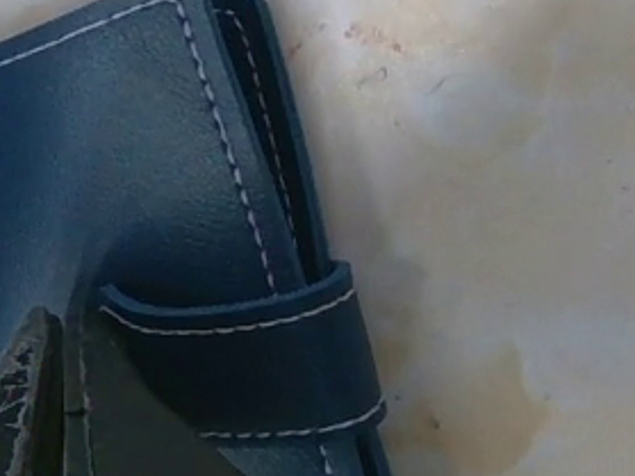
How far are the point at (242,53) and the point at (160,374) from each other (inches)? No need to be exact. ~2 inches
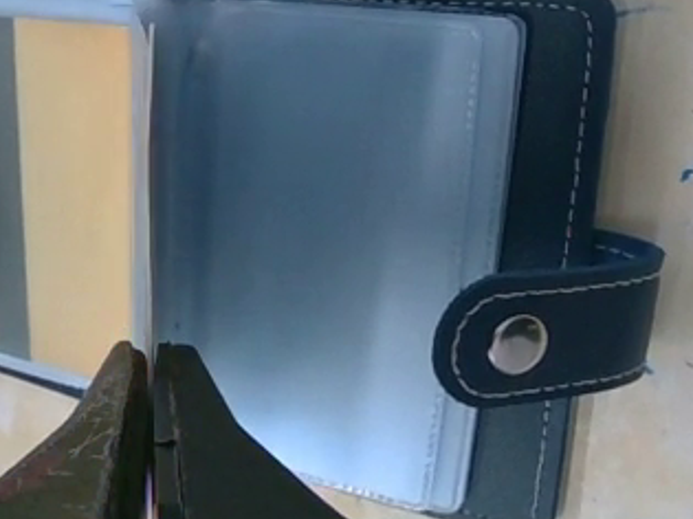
How far are the point at (427,100) and the point at (529,183) from each other (inches)? No need to be exact. ~1 inch
